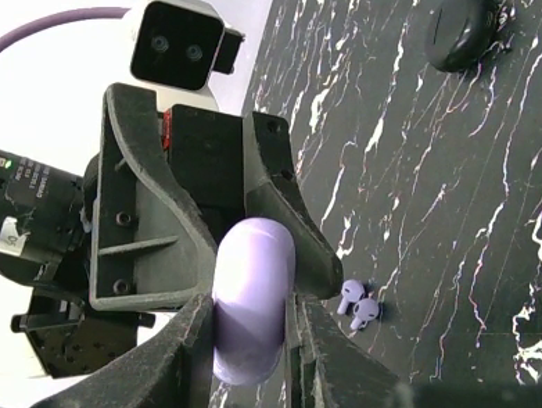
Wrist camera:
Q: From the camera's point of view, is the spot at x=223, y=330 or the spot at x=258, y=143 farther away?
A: spot at x=258, y=143
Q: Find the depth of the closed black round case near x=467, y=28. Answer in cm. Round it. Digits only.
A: 31
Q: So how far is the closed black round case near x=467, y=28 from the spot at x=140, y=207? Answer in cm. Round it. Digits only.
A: 21
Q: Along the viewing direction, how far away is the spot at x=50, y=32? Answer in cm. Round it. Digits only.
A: 70
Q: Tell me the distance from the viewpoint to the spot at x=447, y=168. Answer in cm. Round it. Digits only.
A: 32
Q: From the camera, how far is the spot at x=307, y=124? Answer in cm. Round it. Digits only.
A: 54
